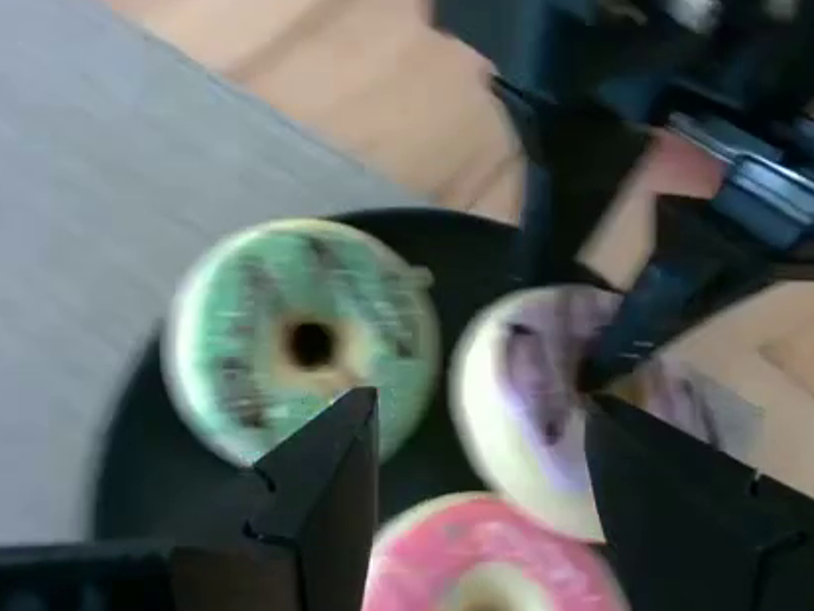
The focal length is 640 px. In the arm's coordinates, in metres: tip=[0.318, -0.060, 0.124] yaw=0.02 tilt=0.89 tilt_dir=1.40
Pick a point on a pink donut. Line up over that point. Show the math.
Pink donut: pixel (475, 578)
Spot straight below the gripper: (409, 513)
Gap right in the picture ~ 0.019 m
Gap up in the picture ~ -0.016 m
Picture right, in the arm's axes = (cos(yaw), sin(yaw)) = (cos(0.02), sin(0.02)) = (1.000, 0.020)
Picture up, in the arm's axes = (-sin(yaw), cos(yaw)) = (-0.020, 1.000)
Move = gap right * picture right + gap up * picture up = 0.019 * (1.000, 0.020) + (-0.016) * (-0.020, 1.000) = (0.019, -0.016) m
Target = tip + move = (0.318, -0.060) + (0.019, -0.016) = (0.337, -0.076) m
Length of the move = sqrt(0.019**2 + (-0.016)**2) = 0.025 m
Lined up to begin with (within 0.02 m)? 0.025 >= 0.02, so no
